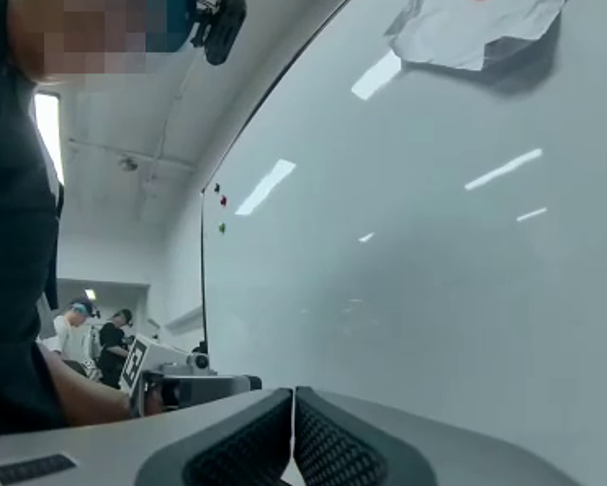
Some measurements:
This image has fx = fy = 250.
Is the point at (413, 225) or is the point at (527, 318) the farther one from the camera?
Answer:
The point at (413, 225).
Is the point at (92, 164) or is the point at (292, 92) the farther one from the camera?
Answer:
The point at (92, 164).
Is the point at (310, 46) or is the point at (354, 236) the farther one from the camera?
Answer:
The point at (310, 46).
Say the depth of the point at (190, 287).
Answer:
83.8 in.
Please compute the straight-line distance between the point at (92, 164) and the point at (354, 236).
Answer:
113.3 in.
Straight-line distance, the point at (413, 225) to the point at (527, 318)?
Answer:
5.6 in.
